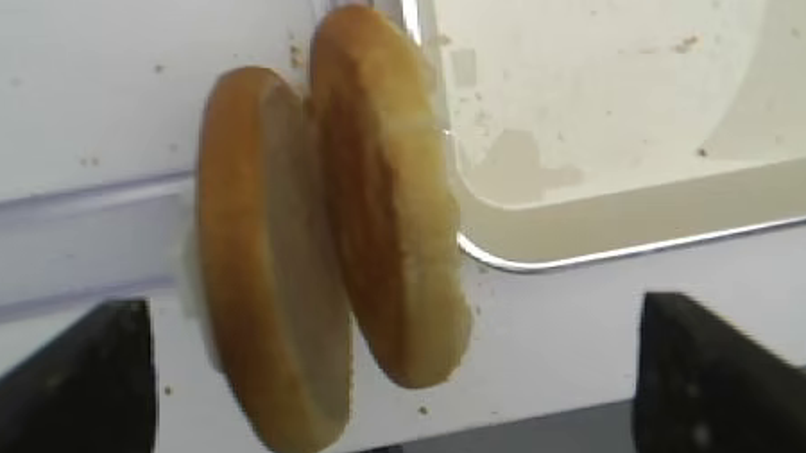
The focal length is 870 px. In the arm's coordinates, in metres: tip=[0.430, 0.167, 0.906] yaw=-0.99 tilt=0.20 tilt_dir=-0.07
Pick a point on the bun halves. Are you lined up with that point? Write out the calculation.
Bun halves: at (317, 222)
Where the gripper would land: (356, 229)
Gap right in the picture ≈ -0.006 m
Gap up in the picture ≈ -0.004 m
Picture right, in the arm's axes = (cos(yaw), sin(yaw)) = (cos(-0.99), sin(-0.99)) = (0.549, -0.836)
Picture up, in the arm's axes = (-sin(yaw), cos(yaw)) = (0.836, 0.549)
Move = gap right × picture right + gap up × picture up = -0.006 × (0.549, -0.836) + (-0.004) × (0.836, 0.549) = (-0.007, 0.003) m
Target = tip + move = (0.430, 0.167) + (-0.007, 0.003) = (0.423, 0.170) m
Length of the move = √((-0.007)² + 0.003²) = 0.008 m
Lined up (within 0.02 m)? 0.008 < 0.02, so yes
